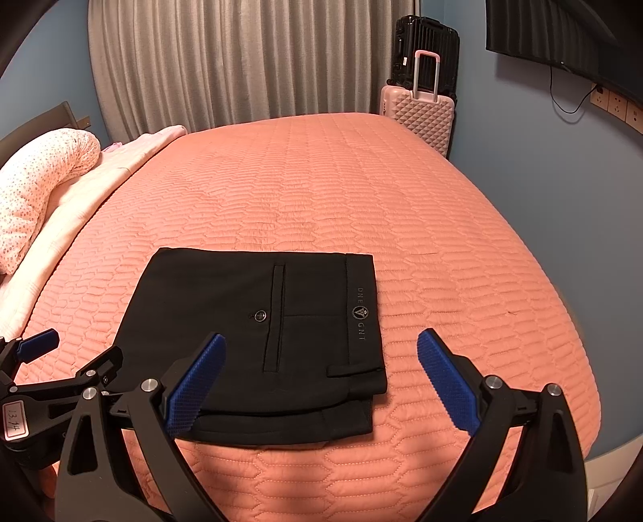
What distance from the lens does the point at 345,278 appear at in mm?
296

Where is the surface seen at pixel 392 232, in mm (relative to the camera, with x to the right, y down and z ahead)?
(123, -48, 396)

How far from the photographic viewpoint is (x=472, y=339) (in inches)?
9.83

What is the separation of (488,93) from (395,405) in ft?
4.634

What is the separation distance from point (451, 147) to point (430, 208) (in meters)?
1.237

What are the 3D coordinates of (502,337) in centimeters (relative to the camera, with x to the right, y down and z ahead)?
(24.0, 9.9, 24.5)

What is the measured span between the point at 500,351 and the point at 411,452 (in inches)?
6.62

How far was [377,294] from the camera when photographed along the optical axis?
307 millimetres

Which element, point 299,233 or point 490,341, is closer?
point 490,341

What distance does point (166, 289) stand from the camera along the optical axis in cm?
30.4

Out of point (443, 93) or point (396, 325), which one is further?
point (443, 93)

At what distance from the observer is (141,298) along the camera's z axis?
0.962ft

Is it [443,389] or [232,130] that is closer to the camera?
[443,389]

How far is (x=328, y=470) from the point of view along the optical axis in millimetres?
163

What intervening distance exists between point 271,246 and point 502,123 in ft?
3.995

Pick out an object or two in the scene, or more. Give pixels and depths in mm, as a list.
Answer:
- orange quilted bed (321, 192): 493 mm
- pink suitcase (422, 112): 1144 mm

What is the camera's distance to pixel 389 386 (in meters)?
0.221

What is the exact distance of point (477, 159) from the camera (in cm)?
108.2
